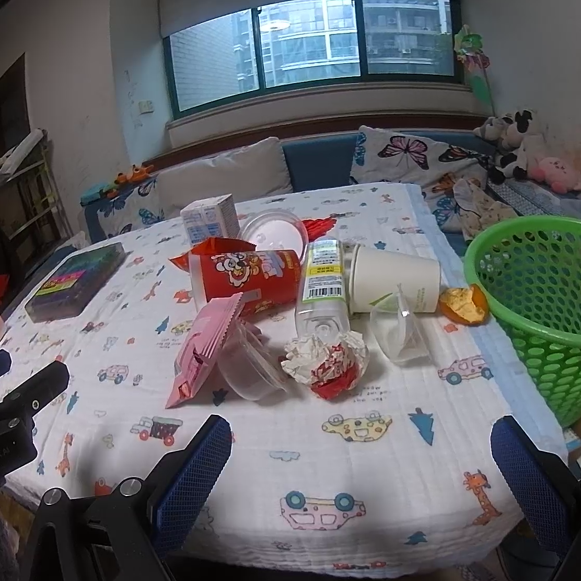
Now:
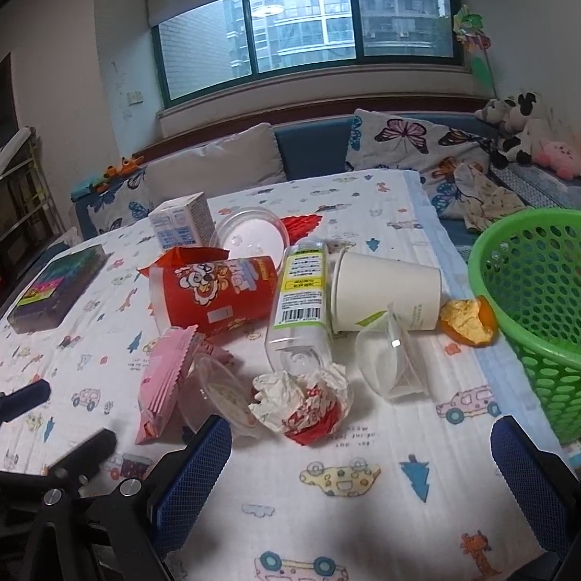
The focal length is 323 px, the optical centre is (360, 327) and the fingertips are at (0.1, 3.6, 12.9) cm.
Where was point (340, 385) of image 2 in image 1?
[359, 345]
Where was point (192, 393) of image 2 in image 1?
[228, 358]
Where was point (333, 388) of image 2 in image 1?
[353, 348]
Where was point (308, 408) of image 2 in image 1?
[334, 360]
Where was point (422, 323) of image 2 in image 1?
[425, 305]
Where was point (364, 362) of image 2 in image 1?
[377, 335]
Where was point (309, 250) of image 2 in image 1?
[328, 245]
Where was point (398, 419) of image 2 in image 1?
[406, 381]
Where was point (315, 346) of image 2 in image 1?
[337, 317]
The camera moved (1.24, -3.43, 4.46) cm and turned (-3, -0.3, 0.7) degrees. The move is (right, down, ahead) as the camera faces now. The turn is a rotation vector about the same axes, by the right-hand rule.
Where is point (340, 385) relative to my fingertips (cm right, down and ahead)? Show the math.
In image 1: (359, 345)
Lens distortion: small
Corrected for the turn = (359, 345) rotated by (3, 0.3, -0.7) degrees = (361, 328)
Parallax in y = 328 − 385 = -57 px
Pixels from centre = 328 − 327 = 1 px
Depth = (focal length × move down − pixels from centre × move ahead) / parallax = (323 × (-3.43) − 1 × 4.46) / (-57) = (-1107.89 − 4.46) / (-57) = -1112.35 / (-57) = 19.5 cm
Right of the camera = (x − centre x) × depth / focal length = (340 − 360) × 19.5 / 323 = -1.2 cm
Down from the camera = (y − centre y) × depth / focal length = (385 − 327) × 19.5 / 323 = 3.5 cm
Offset = (right, down, depth) − fingertips = (-1.2, 3.5, 19.5) − (0.1, 3.6, 12.9) = (-1.3, -0.1, 6.6) cm
If I closed now, would that point be between the fingertips? no
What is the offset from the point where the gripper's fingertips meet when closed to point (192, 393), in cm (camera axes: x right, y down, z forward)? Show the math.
In image 1: (228, 358)
Lens distortion: too large to triangulate
Depth ≈ 17.5 cm
Right of the camera ≈ -10.3 cm
Down from the camera ≈ 4.0 cm
Offset = (right, down, depth) − fingertips = (-10.3, 4.0, 17.5) − (0.1, 3.6, 12.9) = (-10.4, 0.4, 4.6) cm
If I closed now, would that point be between the fingertips? no
